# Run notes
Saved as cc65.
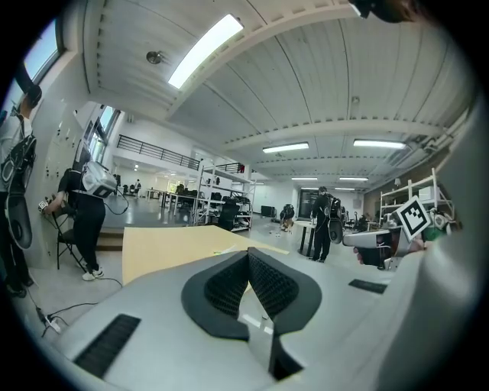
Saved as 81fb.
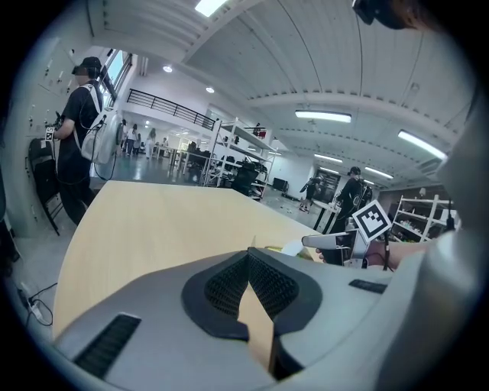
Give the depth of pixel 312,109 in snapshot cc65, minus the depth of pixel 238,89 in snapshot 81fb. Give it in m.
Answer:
-0.60 m
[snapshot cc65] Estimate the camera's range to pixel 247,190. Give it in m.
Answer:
4.57 m
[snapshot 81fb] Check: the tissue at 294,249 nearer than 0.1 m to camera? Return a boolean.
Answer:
false
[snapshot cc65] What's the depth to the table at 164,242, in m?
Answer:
0.68 m
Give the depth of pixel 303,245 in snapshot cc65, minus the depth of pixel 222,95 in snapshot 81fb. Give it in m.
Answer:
0.70 m
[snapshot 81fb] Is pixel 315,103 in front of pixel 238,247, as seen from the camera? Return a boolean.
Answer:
false
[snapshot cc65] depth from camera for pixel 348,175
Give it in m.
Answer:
4.15 m
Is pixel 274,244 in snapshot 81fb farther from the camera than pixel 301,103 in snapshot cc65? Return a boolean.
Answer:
false
